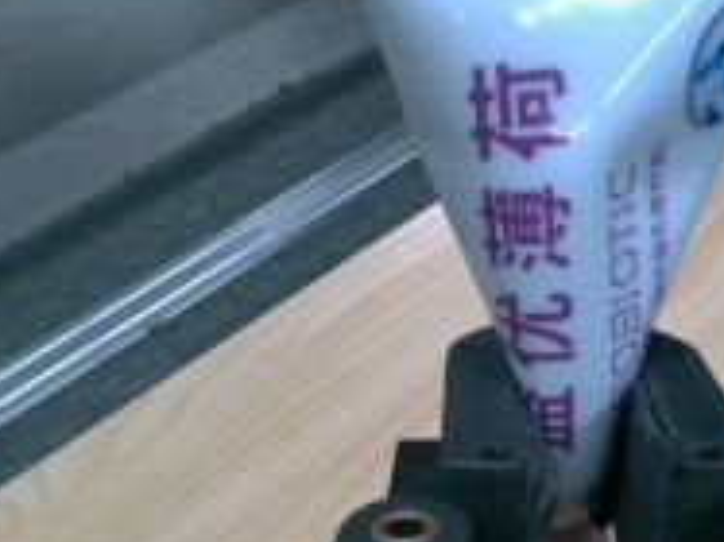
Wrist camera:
camera to the spot at <265, 431> distance pls
[centimetres] Round it. Answer: about 39 cm
Quick check: how far is the spot at <214, 32> from the spot at <423, 524>, in centimetres? Round it. Answer: about 168 cm
Estimate how far from the lens the spot at <214, 32> is. [centimetres] Round it. Answer: about 166 cm
Camera-to-spot at <423, 524> range, in centimetres? Round it. Answer: about 7 cm
Give me the range from the camera to the spot at <230, 501>. [centimetres] Round it. Answer: about 37 cm
How far is the spot at <13, 110> located from the spot at <265, 431>, in centimetres? Round it. Answer: about 137 cm
